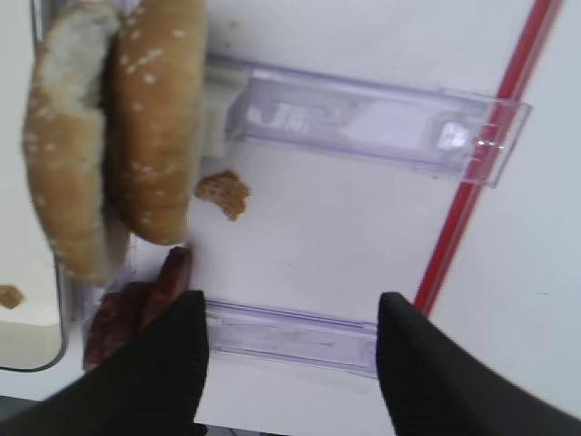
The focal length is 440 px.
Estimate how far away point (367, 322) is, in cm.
24.9
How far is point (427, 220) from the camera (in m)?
0.22
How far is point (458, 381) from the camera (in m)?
0.08
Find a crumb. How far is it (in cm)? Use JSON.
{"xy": [222, 190], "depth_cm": 21.2}
